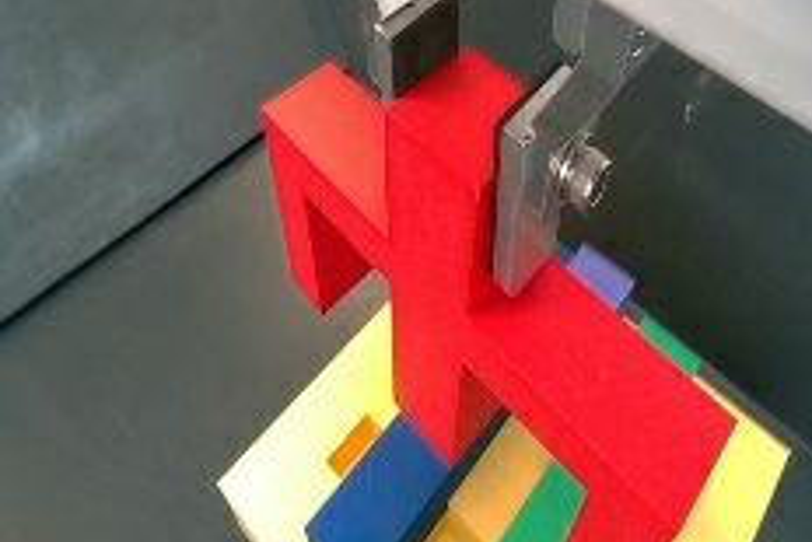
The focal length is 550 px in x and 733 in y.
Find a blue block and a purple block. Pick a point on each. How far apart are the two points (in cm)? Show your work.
Blue block: at (400, 487), depth ≈ 27.0 cm
Purple block: at (610, 284), depth ≈ 27.1 cm
Difference in the image plane ≈ 12.9 cm
Depth difference = 27.1 − 27.0 = 0.1 cm
Distance = √(difference in the image plane² + depth difference²) = √(12.9² + 0.1²) = 12.9 cm
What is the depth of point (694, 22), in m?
0.068
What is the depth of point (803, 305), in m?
0.342
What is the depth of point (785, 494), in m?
0.358
